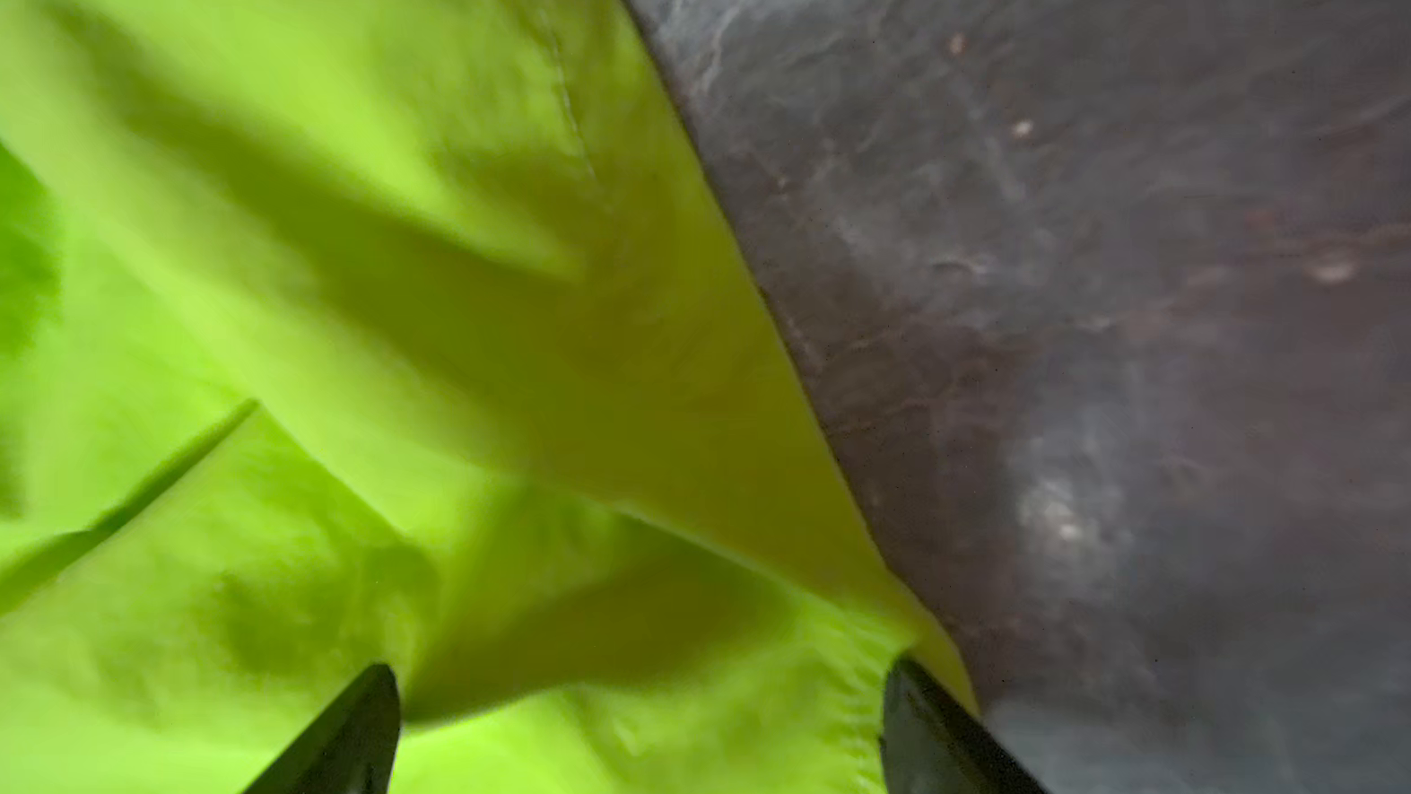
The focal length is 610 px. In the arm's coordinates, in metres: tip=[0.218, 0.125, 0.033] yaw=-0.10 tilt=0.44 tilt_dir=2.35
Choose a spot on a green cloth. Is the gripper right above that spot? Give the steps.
Green cloth: pixel (286, 369)
Where the gripper would land: (645, 663)
Offset right in the image ≈ -0.050 m
Offset up in the image ≈ 0.049 m
Image right, in the arm's axes = (cos(yaw), sin(yaw)) = (cos(-0.10), sin(-0.10)) = (0.995, -0.100)
Image up, in the arm's axes = (-sin(yaw), cos(yaw)) = (0.100, 0.995)
Move = offset right × image right + offset up × image up = -0.050 × (0.995, -0.100) + 0.049 × (0.100, 0.995) = (-0.045, 0.054) m
New position = tip + move = (0.218, 0.125) + (-0.045, 0.054) = (0.173, 0.179) m
Length of the move = √((-0.045)² + 0.054²) = 0.070 m
Lined up (within 0.02 m)? 0.070 ≥ 0.02, so no
